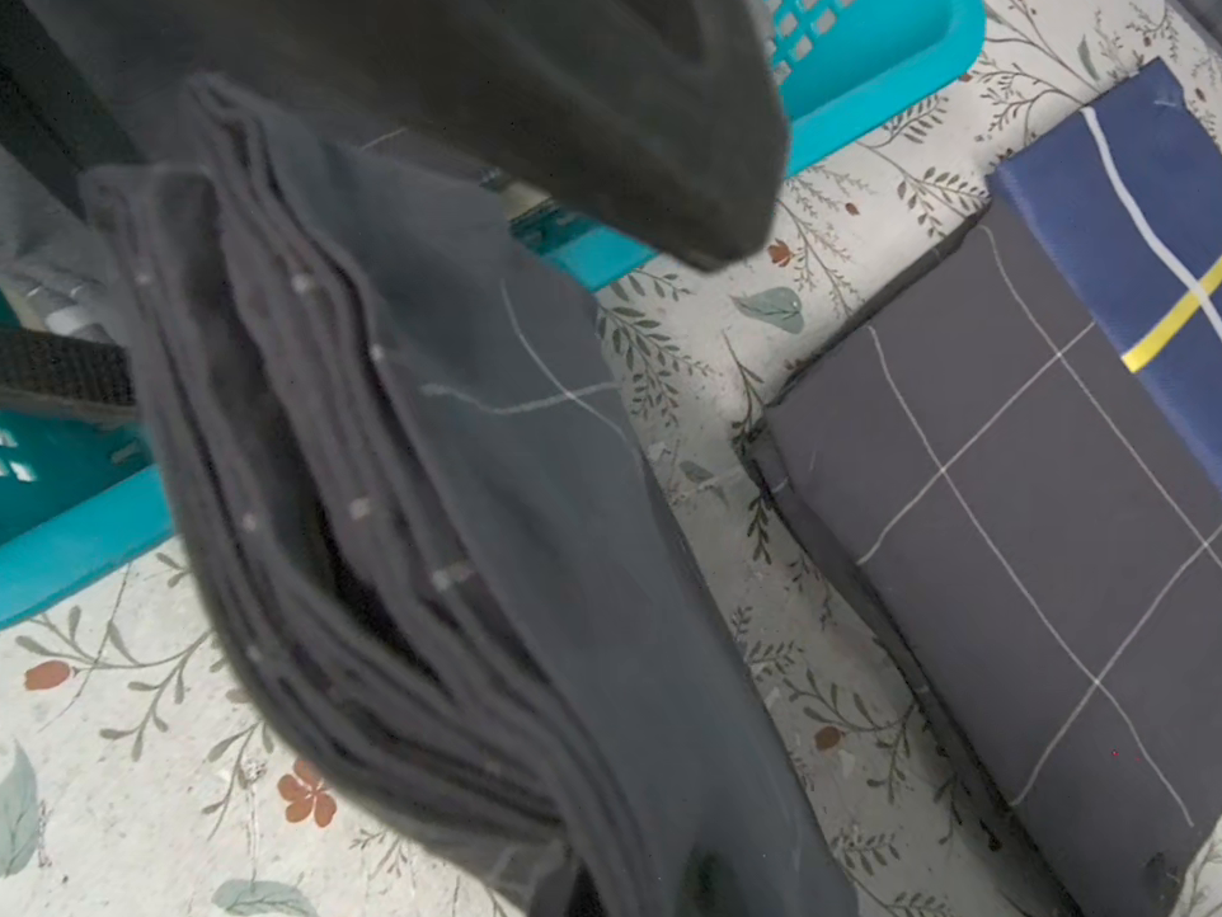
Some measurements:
> How wide is the dark checked pillowcase at (969, 459), so I know how far to open the claw? A rough figure will do.
235 mm
> Please tell me the depth of the dark checked pillowcase at (969, 459) as seen from the camera. A rough figure will do.
346 mm
